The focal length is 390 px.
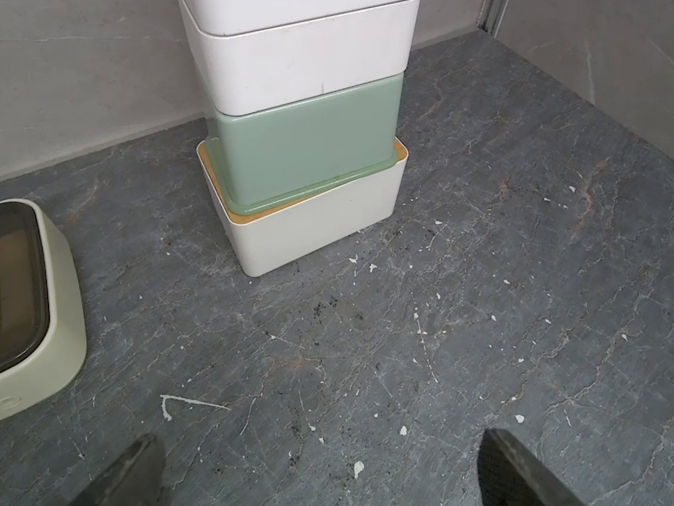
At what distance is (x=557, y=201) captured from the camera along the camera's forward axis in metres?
0.53

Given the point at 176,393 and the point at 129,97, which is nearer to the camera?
the point at 176,393

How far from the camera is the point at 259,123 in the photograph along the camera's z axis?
31.2cm

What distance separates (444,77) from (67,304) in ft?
2.14

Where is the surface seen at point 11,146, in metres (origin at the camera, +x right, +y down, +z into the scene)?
(-0.459, -0.141, 0.527)

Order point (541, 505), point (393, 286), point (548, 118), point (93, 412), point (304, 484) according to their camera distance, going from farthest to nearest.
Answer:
point (548, 118), point (393, 286), point (93, 412), point (304, 484), point (541, 505)

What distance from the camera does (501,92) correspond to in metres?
0.67

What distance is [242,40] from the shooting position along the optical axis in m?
0.26

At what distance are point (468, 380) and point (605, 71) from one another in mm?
613

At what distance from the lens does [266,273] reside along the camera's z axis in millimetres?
451

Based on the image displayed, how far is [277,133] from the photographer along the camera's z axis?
0.33 metres

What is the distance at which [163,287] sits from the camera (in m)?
0.44

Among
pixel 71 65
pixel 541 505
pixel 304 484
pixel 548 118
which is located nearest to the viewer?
pixel 541 505

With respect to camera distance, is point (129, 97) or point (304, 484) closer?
point (304, 484)

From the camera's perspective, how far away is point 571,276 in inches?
18.35

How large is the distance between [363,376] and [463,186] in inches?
11.49

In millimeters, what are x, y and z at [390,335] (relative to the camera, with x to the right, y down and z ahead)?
(56, 81, 416)

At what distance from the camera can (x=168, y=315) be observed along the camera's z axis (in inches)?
16.43

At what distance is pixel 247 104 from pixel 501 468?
27.8cm

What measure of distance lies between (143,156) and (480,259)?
47.9 cm

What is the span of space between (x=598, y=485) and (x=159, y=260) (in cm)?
48.5

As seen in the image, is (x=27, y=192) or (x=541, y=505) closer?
(x=541, y=505)

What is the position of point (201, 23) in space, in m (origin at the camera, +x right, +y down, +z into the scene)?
(-0.090, -0.142, 0.250)
